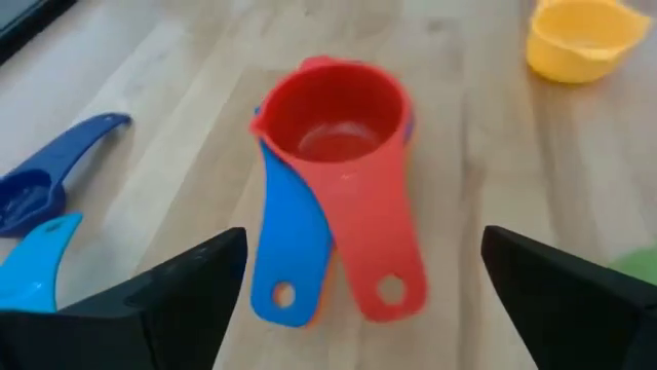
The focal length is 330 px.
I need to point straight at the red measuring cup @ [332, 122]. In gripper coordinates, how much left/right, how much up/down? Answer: It's 0.010 m to the left and 0.022 m up.
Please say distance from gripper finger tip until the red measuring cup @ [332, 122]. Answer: It's 0.119 m.
